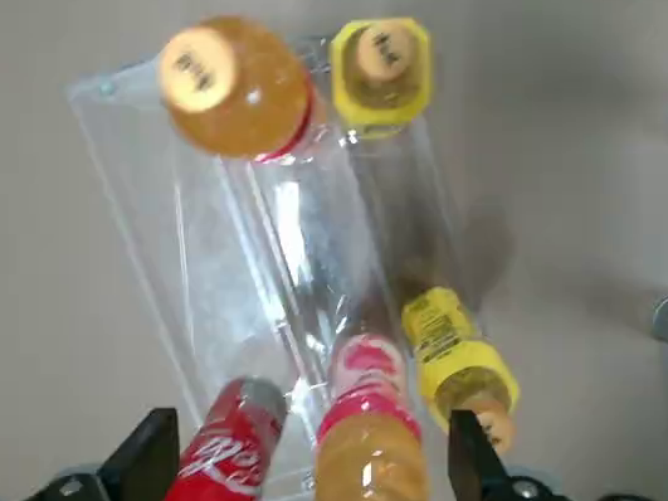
Is distance camera to the point at column 88, row 98 smaller than 740 mm?
=> yes
What's the distance to the point at column 102, row 394 from the camera position in millimeters? Just the number.
=> 534
Find the depth of the point at column 63, row 489. [millimeters] Just the number.
=> 97
From where this photo was taken, how far away is the point at column 638, row 238 in millimeters? Just the number.
=> 469
Distance of the point at column 569, row 35 relative to the point at column 565, row 35 in millimeters? Just the number.
=> 3
Let me know the depth of the point at column 565, row 35. [millimeters] Just the number.
=> 442
Need depth of the point at column 569, row 35 from the camera. [millimeters] Just the number.
=> 441
